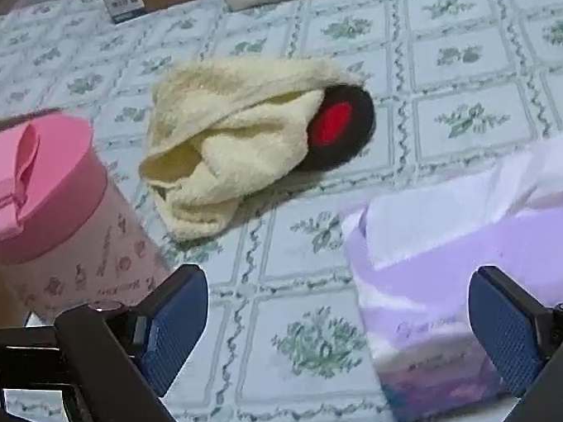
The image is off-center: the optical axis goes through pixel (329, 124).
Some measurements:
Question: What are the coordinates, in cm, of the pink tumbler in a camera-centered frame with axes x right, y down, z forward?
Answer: (-13.9, 3.4, 26.3)

